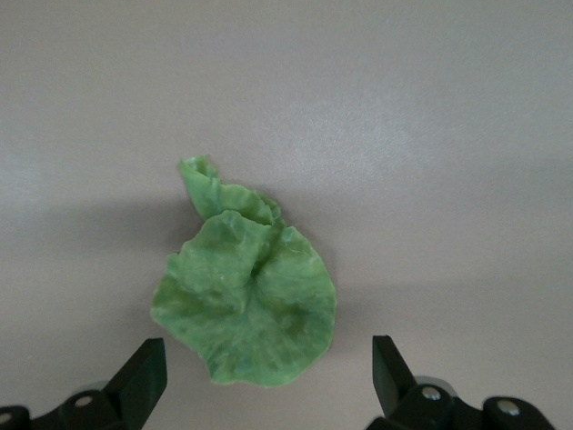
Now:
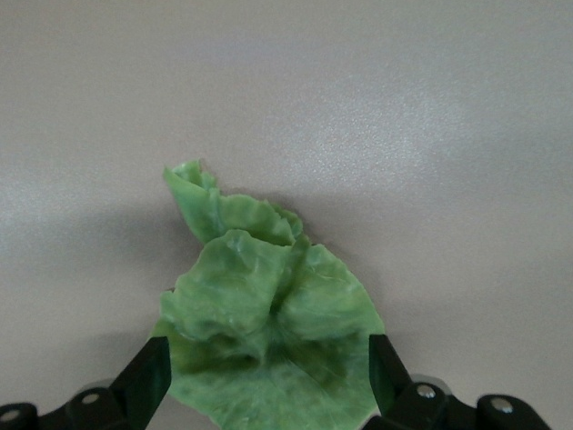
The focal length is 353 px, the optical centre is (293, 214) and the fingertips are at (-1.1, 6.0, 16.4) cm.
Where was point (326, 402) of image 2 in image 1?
[287, 342]
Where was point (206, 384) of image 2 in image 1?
[198, 324]
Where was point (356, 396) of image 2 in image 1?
[311, 341]
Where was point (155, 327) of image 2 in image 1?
[160, 282]
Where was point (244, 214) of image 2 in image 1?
[237, 199]
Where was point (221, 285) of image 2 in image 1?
[216, 250]
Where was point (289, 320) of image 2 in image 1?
[265, 281]
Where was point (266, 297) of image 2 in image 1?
[250, 262]
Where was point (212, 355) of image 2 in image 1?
[204, 304]
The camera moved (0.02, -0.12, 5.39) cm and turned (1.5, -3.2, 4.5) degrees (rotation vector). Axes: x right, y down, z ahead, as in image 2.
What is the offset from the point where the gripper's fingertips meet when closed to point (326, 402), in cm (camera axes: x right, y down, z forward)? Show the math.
Match in image 1: (287, 342)
Lens distortion: small
With the camera's turn undone = (287, 342) rotated by (-1.5, 3.2, -4.5) degrees = (317, 352)
Shift in y = 352 − 402 = -50 px
Pixels from centre = 352 − 214 = 138 px
Depth = (focal length × move down − pixels from centre × move ahead) / shift = (353 × (-0.12) − 138 × 5.39) / (-50) = (-42.36 − 743.82) / (-50) = -786.18 / (-50) = 15.7 cm
Right of the camera = (x − centre x) × depth / focal length = (326 − 293) × 15.7 / 353 = 1.5 cm
Down from the camera = (y − centre y) × depth / focal length = (402 − 214) × 15.7 / 353 = 8.4 cm
Offset = (right, down, depth) − fingertips = (1.5, 8.4, 15.7) − (-1.1, 6.0, 16.4) = (2.6, 2.4, -0.7) cm
Between the fingers? no
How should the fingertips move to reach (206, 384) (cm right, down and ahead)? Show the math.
Match in image 1: (198, 324)
Lens distortion: small
With the camera's turn undone = (198, 324) rotated by (-1.5, 3.2, -4.5) degrees = (227, 339)
Shift in y = 339 − 384 = -45 px
Pixels from centre = 339 − 214 = 125 px
Depth = (focal length × move down − pixels from centre × move ahead) / shift = (353 × (-0.12) − 125 × 5.39) / (-45) = (-42.36 − 673.75) / (-45) = -716.11 / (-45) = 15.9 cm
Right of the camera = (x − centre x) × depth / focal length = (206 − 293) × 15.9 / 353 = -3.9 cm
Down from the camera = (y − centre y) × depth / focal length = (384 − 214) × 15.9 / 353 = 7.7 cm
Offset = (right, down, depth) − fingertips = (-3.9, 7.7, 15.9) − (-1.1, 6.0, 16.4) = (-2.8, 1.7, -0.5) cm
Between the fingers? maybe
